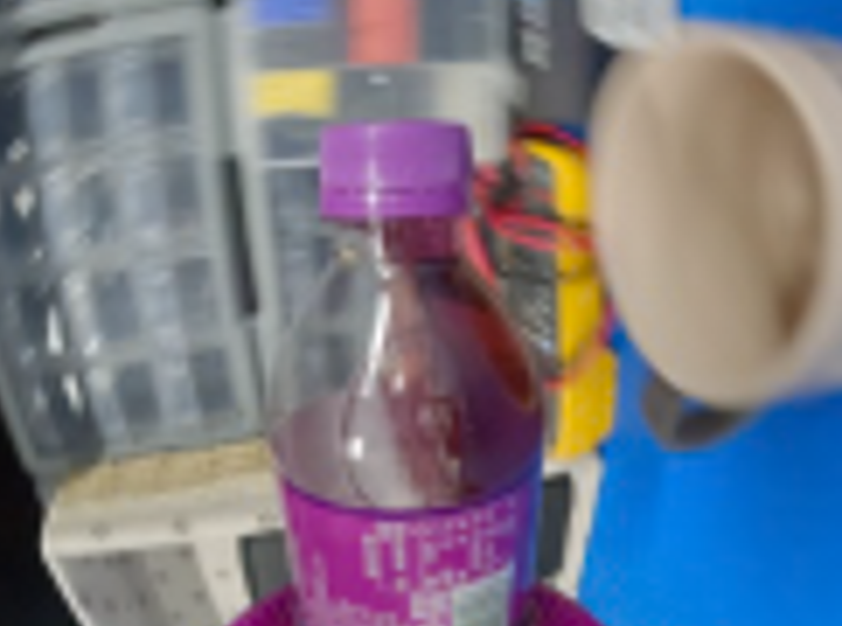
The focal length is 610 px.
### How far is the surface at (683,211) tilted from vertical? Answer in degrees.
3 degrees.

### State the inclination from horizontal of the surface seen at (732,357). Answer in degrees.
87 degrees.

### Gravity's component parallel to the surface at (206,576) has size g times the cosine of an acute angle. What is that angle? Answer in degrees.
2 degrees.

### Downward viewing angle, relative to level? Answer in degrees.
15 degrees.

